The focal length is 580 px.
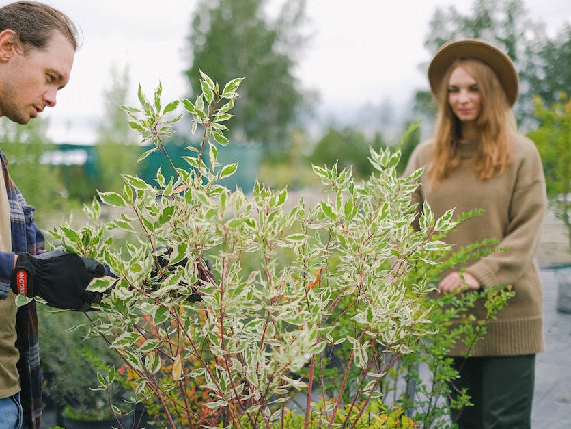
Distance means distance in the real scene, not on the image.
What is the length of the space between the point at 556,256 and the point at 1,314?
777 centimetres

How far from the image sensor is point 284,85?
25.8 metres

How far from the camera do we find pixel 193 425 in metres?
1.55

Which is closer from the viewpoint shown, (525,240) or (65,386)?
(525,240)

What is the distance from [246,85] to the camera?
2517cm

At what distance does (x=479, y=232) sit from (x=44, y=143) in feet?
15.8

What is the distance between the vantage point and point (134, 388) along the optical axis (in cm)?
170

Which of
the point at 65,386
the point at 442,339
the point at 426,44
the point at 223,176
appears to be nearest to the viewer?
the point at 223,176

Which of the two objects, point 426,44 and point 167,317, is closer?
point 167,317

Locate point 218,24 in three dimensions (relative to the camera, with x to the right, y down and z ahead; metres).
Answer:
(-2.77, -7.89, 23.94)

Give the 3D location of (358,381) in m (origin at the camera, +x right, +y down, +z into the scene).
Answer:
(0.28, 0.65, 2.27)

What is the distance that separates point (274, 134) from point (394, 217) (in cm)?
2643

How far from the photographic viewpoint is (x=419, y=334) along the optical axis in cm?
135

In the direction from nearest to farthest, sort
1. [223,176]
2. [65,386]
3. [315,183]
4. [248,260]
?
[223,176] < [65,386] < [248,260] < [315,183]

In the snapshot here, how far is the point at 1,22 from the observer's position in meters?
1.52

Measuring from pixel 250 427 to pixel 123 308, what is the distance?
1.81ft

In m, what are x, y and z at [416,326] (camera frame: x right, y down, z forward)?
(0.37, 0.31, 1.62)

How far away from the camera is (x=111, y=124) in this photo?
12.4 meters

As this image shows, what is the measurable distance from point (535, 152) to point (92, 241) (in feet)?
5.98

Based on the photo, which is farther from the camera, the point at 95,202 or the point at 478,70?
the point at 478,70

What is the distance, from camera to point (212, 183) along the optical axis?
135cm

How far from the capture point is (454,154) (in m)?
2.52

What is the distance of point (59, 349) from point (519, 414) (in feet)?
7.08
